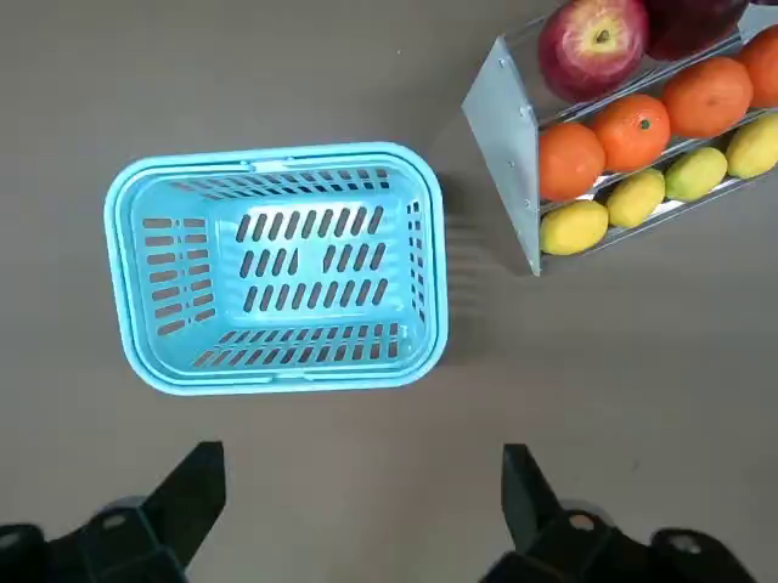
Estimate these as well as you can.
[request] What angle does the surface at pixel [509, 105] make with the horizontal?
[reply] approx. 90 deg
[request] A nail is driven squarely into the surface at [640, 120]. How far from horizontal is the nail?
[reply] approx. 82 deg
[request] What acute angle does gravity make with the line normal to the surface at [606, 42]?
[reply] approx. 11 deg
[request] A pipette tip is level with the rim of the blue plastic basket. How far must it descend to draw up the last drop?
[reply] approx. 179 millimetres
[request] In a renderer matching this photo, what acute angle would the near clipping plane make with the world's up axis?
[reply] approx. 82 deg
